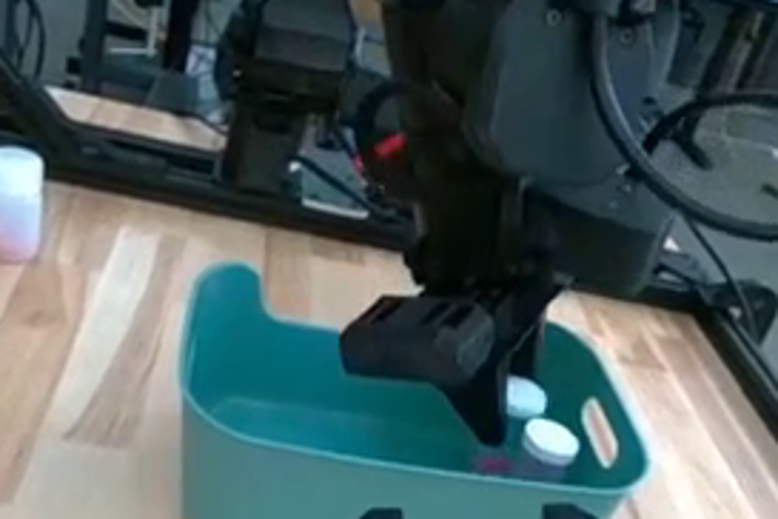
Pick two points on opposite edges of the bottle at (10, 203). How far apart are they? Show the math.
Real span ≈ 6.5 cm
Edges: (8, 261), (13, 147)
Span in the image = sqrt((13 - 8)^2 + (261 - 147)^2) = 114 px
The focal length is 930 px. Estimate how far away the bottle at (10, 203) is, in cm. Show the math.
Depth = focal length * real span / span in the image = 930 * 6.5 / 114 = 53.0 cm
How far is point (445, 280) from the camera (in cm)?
37.0
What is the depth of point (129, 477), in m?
0.417
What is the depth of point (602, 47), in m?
0.292
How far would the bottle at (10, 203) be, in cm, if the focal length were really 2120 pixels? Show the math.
Depth = focal length * real span / span in the image = 2120 * 6.5 / 114 = 120.9 cm
